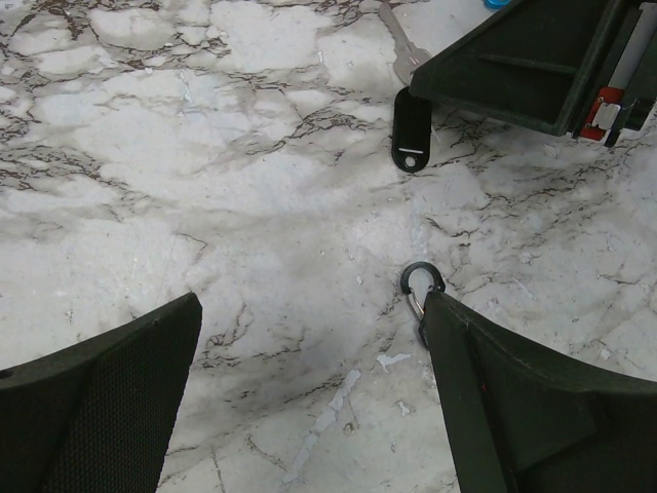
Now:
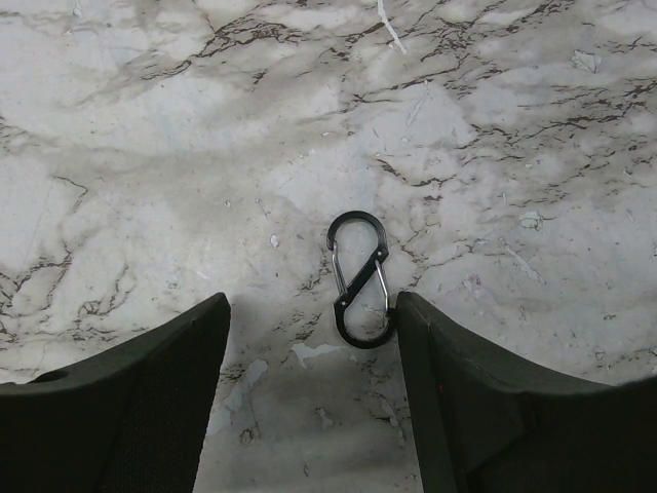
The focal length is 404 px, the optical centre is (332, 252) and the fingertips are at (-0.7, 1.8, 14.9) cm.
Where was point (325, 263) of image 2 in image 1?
[397, 294]
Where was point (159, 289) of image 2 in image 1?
[273, 321]
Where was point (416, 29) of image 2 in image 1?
[445, 124]
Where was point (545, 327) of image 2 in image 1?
[539, 329]
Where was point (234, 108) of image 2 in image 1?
[322, 179]
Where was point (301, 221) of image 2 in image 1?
[377, 264]
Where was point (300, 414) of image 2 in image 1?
[385, 407]
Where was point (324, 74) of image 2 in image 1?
[386, 154]
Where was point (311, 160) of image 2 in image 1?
[381, 219]
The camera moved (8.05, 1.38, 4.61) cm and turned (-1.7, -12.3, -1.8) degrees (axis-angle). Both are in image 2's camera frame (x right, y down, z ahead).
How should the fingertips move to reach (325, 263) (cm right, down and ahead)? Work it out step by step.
In image 1: (397, 294)
Lens distortion: small
Corrected for the turn = (397, 294) rotated by (1.7, 12.3, 1.8) degrees = (489, 288)
Parallax in x = 489 - 325 = 164 px
Pixels from centre = 489 - 332 = 157 px
Depth = (focal length * move right - pixels from centre * move ahead) / parallax = (404 * 8.05 - 157 * 4.61) / 164 = (3252.2 - 723.77) / 164 = 2528.43 / 164 = 15.4 cm
Right of the camera = (x - centre x) * depth / focal length = (325 - 332) * 15.4 / 404 = -0.3 cm
Down from the camera = (y - centre y) * depth / focal length = (263 - 252) * 15.4 / 404 = 0.4 cm
From the fingertips = (right, down, depth) - fingertips = (-0.3, 0.4, 15.4) - (-0.7, 1.8, 14.9) = (0.4, -1.4, 0.5) cm
Would the fingertips close on that exact spot? maybe
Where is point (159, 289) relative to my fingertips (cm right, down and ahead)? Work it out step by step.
In image 1: (273, 321)
Lens distortion: small
Corrected for the turn = (273, 321) rotated by (1.7, 12.3, 1.8) degrees = (358, 308)
Parallax in x = 358 - 159 = 199 px
Pixels from centre = 358 - 332 = 26 px
Depth = (focal length * move right - pixels from centre * move ahead) / parallax = (404 * 8.05 - 26 * 4.61) / 199 = (3252.2 - 119.86) / 199 = 3132.34 / 199 = 15.7 cm
Right of the camera = (x - centre x) * depth / focal length = (159 - 332) * 15.7 / 404 = -6.7 cm
Down from the camera = (y - centre y) * depth / focal length = (289 - 252) * 15.7 / 404 = 1.4 cm
From the fingertips = (right, down, depth) - fingertips = (-6.7, 1.4, 15.7) - (-0.7, 1.8, 14.9) = (-6.0, -0.4, 0.8) cm
Would the fingertips close on that exact spot? no
